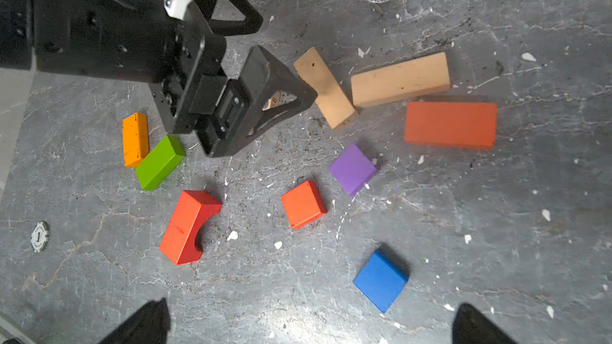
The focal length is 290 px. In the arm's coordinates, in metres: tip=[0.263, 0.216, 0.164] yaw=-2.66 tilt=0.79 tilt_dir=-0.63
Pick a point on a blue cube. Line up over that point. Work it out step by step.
Blue cube: pixel (381, 280)
Where the gripper would land: (384, 260)
Offset right in the image: about -0.002 m
Offset up in the image: about -0.013 m
Image right, in the arm's axes = (cos(yaw), sin(yaw)) = (cos(-2.66), sin(-2.66)) = (-0.886, -0.463)
Image up, in the arm's axes = (-sin(yaw), cos(yaw)) = (0.463, -0.886)
Move = offset right * image right + offset up * image up = -0.002 * (-0.886, -0.463) + (-0.013) * (0.463, -0.886) = (-0.004, 0.012) m
New position = tip + move = (0.263, 0.216) + (-0.004, 0.012) = (0.259, 0.228) m
Distance to move = sqrt((-0.004)^2 + 0.012^2) = 0.013 m
Lined up already (within 0.02 m)? 0.013 < 0.02, so yes
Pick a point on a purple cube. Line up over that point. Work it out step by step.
Purple cube: pixel (352, 168)
Where the gripper would land: (384, 260)
Offset right in the image: about -0.021 m
Offset up in the image: about 0.066 m
Image right, in the arm's axes = (cos(yaw), sin(yaw)) = (cos(-2.66), sin(-2.66)) = (-0.886, -0.463)
Image up, in the arm's axes = (-sin(yaw), cos(yaw)) = (0.463, -0.886)
Move = offset right * image right + offset up * image up = -0.021 * (-0.886, -0.463) + 0.066 * (0.463, -0.886) = (0.049, -0.049) m
New position = tip + move = (0.263, 0.216) + (0.049, -0.049) = (0.312, 0.167) m
Distance to move = sqrt(0.049^2 + (-0.049)^2) = 0.069 m
Lined up already (within 0.02 m)? 0.069 >= 0.02, so no
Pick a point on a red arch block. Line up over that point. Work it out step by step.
Red arch block: pixel (187, 226)
Where the gripper would land: (384, 260)
Offset right in the image: about -0.181 m
Offset up in the image: about 0.023 m
Image right, in the arm's axes = (cos(yaw), sin(yaw)) = (cos(-2.66), sin(-2.66)) = (-0.886, -0.463)
Image up, in the arm's axes = (-sin(yaw), cos(yaw)) = (0.463, -0.886)
Move = offset right * image right + offset up * image up = -0.181 * (-0.886, -0.463) + 0.023 * (0.463, -0.886) = (0.171, 0.063) m
New position = tip + move = (0.263, 0.216) + (0.171, 0.063) = (0.434, 0.279) m
Distance to move = sqrt(0.171^2 + 0.063^2) = 0.182 m
Lined up already (within 0.02 m)? 0.182 >= 0.02, so no
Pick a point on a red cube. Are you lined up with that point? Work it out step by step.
Red cube: pixel (302, 204)
Where the gripper would land: (384, 260)
Offset right in the image: about -0.066 m
Offset up in the image: about 0.040 m
Image right, in the arm's axes = (cos(yaw), sin(yaw)) = (cos(-2.66), sin(-2.66)) = (-0.886, -0.463)
Image up, in the arm's axes = (-sin(yaw), cos(yaw)) = (0.463, -0.886)
Move = offset right * image right + offset up * image up = -0.066 * (-0.886, -0.463) + 0.040 * (0.463, -0.886) = (0.077, -0.005) m
New position = tip + move = (0.263, 0.216) + (0.077, -0.005) = (0.340, 0.211) m
Distance to move = sqrt(0.077^2 + (-0.005)^2) = 0.077 m
Lined up (within 0.02 m)? 0.077 >= 0.02, so no
